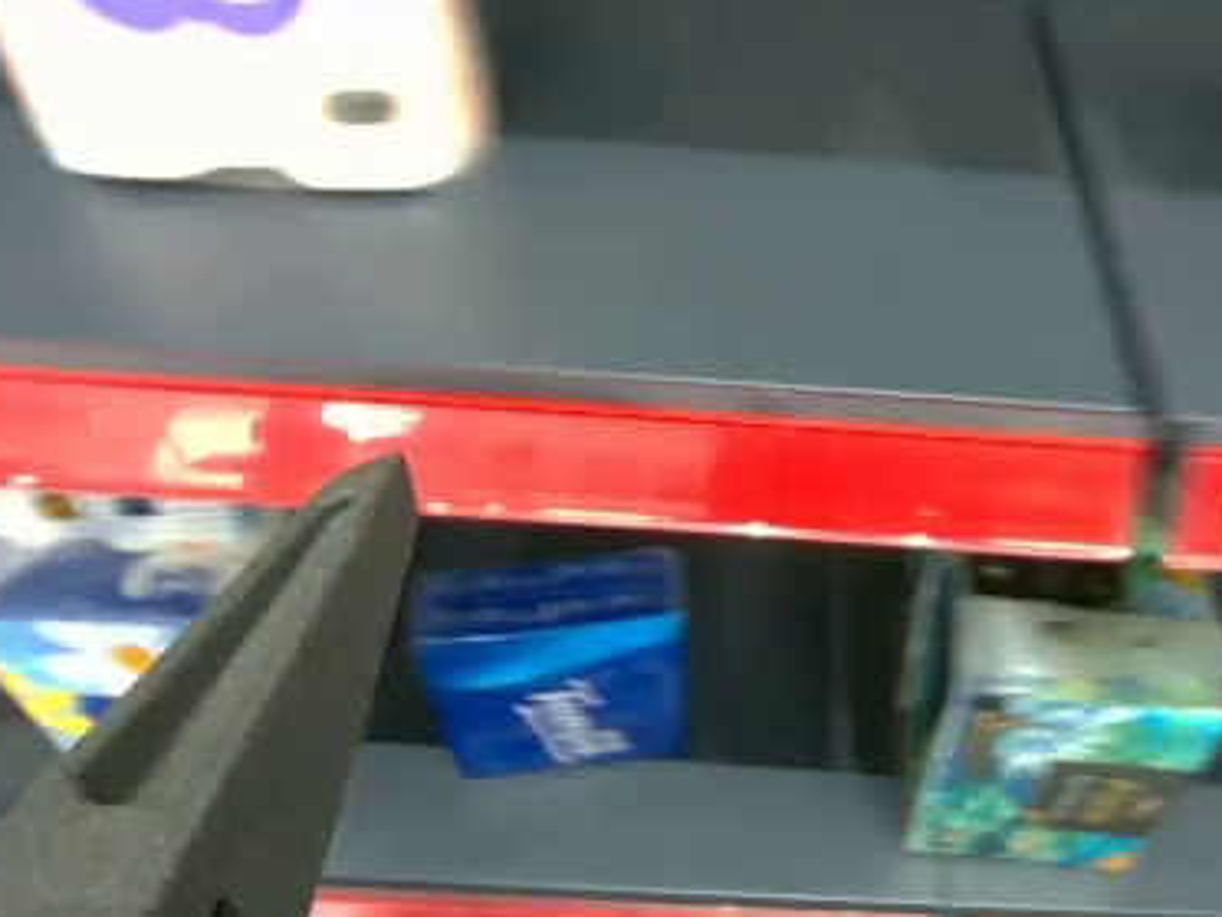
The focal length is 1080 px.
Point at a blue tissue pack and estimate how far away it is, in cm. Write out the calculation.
Location: (553, 668)
Edge pixels: (423, 679), (681, 651)
Span in pixels = √((681 − 423)² + (679 − 651)²) = 260 px
True span ≈ 14.7 cm
Distance from the camera = focal length × true span / span in pixels = 1080 × 14.7 / 260 = 61.1 cm
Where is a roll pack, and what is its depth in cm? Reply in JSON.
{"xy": [234, 50], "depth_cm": 35.6}
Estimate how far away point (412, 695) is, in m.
0.742
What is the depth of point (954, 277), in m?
0.382
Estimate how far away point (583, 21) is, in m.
0.487
